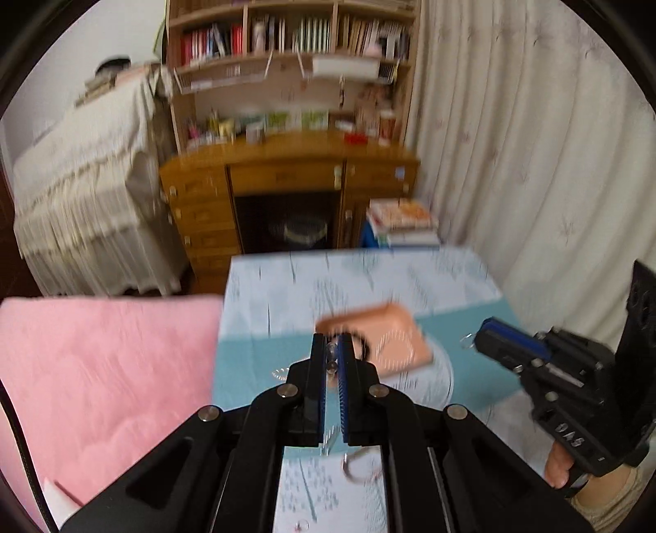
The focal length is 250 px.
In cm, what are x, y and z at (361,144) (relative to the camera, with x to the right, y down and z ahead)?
(16.9, -65.1, 109.2)

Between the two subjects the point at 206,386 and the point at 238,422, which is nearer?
the point at 238,422

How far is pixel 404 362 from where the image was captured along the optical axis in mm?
421

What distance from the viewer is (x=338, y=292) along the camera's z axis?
53.2 cm

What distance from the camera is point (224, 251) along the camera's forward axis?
124.5cm

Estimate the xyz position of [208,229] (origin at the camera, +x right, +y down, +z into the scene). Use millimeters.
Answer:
(-587, -241, 1135)

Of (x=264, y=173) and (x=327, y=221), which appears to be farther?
(x=327, y=221)

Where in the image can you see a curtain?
(533, 144)

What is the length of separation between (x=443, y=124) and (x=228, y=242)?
1149 mm

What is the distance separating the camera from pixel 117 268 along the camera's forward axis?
1.070 meters

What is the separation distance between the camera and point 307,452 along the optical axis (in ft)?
1.030

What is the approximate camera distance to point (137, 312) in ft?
1.962

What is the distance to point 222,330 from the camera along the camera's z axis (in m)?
0.457

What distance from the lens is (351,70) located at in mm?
844

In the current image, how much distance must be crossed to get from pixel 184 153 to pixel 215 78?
0.450 m

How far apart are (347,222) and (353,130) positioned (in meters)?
0.554

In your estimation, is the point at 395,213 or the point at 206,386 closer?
the point at 206,386

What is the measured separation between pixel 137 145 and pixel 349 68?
1.023 metres
